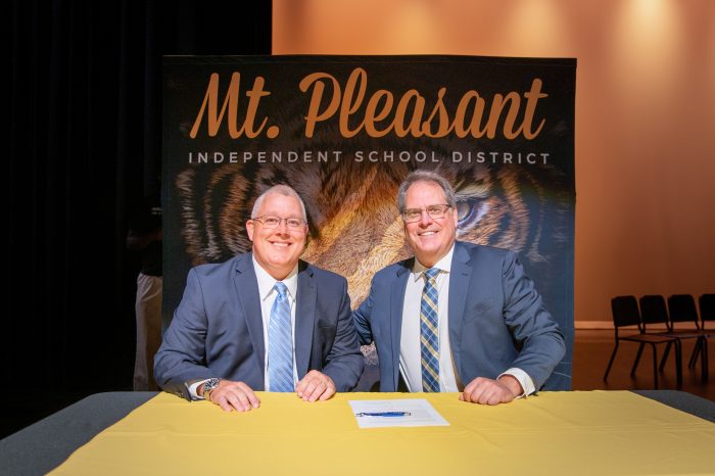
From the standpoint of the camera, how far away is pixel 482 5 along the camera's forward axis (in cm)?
814

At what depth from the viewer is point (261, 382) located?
2.41 m

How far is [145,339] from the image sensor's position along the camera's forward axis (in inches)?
171

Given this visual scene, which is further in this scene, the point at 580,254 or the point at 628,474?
the point at 580,254

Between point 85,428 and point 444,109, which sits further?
point 444,109

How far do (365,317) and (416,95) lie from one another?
1011 mm

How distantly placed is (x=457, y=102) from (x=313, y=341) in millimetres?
1226

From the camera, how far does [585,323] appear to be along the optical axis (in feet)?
27.6

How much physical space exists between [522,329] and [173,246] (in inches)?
61.4

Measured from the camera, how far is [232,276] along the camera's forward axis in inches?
97.3

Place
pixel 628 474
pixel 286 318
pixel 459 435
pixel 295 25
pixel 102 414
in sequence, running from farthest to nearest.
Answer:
1. pixel 295 25
2. pixel 286 318
3. pixel 102 414
4. pixel 459 435
5. pixel 628 474

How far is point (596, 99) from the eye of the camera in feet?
27.0

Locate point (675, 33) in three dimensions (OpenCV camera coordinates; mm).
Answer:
(4505, -2900, 8266)

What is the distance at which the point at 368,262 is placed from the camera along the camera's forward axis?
8.57 feet

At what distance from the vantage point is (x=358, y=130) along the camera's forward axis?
262 cm

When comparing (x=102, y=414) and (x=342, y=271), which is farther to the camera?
(x=342, y=271)

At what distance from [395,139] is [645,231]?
6905mm

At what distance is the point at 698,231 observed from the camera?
27.2ft

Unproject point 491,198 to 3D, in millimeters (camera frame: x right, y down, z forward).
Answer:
(597, -175, 2596)

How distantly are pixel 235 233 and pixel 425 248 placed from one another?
2.75 ft

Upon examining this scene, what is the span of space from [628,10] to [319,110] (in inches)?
292

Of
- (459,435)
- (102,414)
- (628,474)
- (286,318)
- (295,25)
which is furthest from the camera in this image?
(295,25)

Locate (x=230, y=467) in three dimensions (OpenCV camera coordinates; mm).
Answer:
(-269, 486, 1236)
